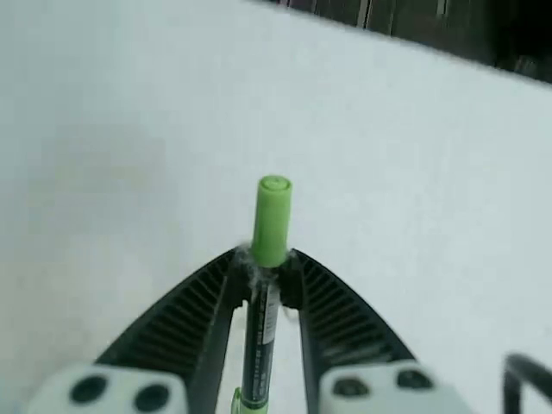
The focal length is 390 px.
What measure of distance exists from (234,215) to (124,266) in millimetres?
84

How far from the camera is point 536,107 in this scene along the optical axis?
327 millimetres

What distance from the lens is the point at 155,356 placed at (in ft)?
0.278

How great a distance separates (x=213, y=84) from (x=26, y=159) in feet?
0.482

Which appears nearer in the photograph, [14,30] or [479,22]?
[14,30]

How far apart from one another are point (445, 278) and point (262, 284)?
21.0 centimetres

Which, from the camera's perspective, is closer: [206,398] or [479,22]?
[206,398]

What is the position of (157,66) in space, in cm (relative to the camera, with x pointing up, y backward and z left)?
(10.9, -30.3, 9.9)

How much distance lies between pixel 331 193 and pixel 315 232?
0.033 meters

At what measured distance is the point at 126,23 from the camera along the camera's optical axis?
30.7cm

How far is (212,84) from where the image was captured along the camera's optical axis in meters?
0.305

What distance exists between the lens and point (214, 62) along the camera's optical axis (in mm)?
308

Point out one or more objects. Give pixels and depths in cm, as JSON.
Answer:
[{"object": "green pen", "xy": [273, 207], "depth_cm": 11.7}]

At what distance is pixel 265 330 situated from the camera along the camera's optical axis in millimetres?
132

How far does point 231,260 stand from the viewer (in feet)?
0.413

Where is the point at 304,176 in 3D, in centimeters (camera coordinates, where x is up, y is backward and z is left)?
(2.4, -29.7, -1.5)

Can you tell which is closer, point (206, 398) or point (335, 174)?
point (206, 398)

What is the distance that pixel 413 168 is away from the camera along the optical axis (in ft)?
1.005
